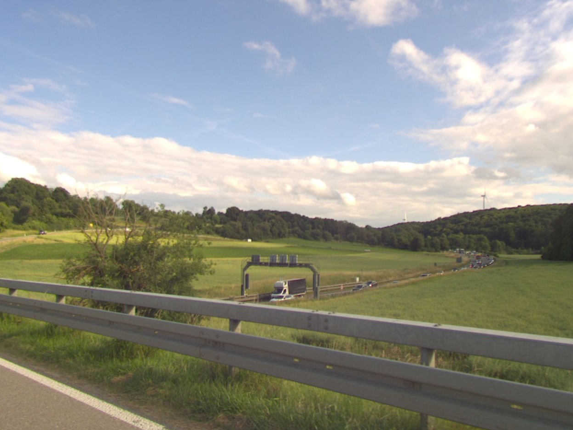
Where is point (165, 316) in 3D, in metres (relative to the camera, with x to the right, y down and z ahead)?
(-5.35, 4.40, 20.04)

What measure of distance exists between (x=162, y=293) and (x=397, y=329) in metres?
24.7

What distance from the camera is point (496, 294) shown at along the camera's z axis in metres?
65.7

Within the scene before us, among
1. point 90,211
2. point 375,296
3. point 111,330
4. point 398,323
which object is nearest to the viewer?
point 111,330

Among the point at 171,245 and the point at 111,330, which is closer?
the point at 111,330

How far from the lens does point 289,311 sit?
50.9 metres

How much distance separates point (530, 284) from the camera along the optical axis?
243 ft

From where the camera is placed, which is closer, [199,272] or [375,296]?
[199,272]

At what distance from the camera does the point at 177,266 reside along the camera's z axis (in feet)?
73.2

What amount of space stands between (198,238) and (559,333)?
29731mm

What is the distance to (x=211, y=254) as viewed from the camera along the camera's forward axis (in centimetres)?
2307

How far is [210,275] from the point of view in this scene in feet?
73.7

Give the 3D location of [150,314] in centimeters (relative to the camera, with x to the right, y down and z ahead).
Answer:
(-615, 433, 2036)

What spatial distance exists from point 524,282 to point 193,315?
75005 millimetres

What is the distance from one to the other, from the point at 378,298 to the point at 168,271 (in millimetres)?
48977

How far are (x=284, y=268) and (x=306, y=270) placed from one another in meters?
4.74

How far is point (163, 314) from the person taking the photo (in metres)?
20.0

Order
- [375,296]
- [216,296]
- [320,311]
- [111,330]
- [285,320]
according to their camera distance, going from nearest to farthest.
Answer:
1. [111,330]
2. [285,320]
3. [320,311]
4. [375,296]
5. [216,296]

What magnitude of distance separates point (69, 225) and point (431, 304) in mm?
44920

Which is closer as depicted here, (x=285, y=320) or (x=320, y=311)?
(x=285, y=320)

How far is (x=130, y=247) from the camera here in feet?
75.4

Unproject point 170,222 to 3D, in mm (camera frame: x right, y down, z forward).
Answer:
(-5594, 346, 22004)

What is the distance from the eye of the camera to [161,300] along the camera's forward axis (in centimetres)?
2098
